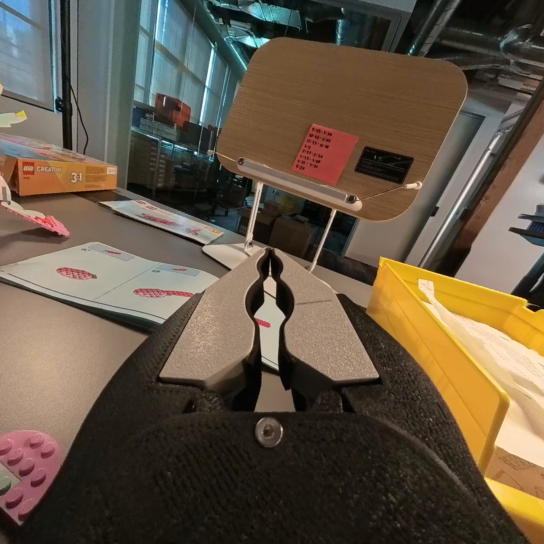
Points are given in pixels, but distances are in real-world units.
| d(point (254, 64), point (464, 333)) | 50.6cm. |
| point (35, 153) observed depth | 41.9cm. |
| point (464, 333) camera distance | 21.8cm. |
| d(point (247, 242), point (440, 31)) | 320.3cm. |
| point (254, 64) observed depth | 40.4cm. |
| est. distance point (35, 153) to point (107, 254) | 30.6cm. |
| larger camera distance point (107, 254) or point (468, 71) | Point (468, 71). |
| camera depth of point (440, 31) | 215.8cm. |
